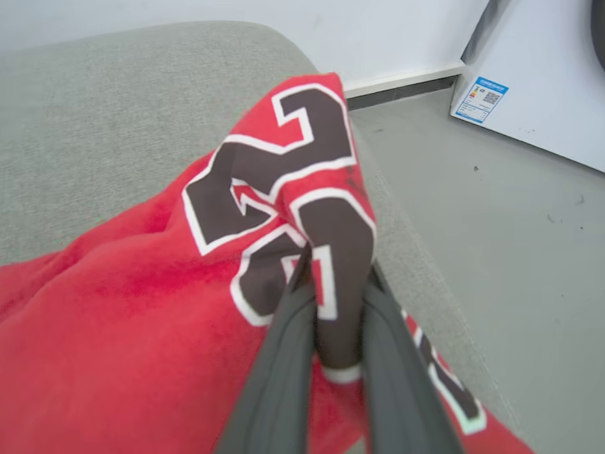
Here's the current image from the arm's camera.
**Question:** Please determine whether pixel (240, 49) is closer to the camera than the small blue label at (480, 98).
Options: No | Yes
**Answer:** Yes

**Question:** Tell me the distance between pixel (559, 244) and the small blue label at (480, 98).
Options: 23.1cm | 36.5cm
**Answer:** 36.5cm

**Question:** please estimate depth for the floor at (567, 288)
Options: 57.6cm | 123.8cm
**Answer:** 57.6cm

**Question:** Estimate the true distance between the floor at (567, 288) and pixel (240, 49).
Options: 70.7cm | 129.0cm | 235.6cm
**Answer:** 70.7cm

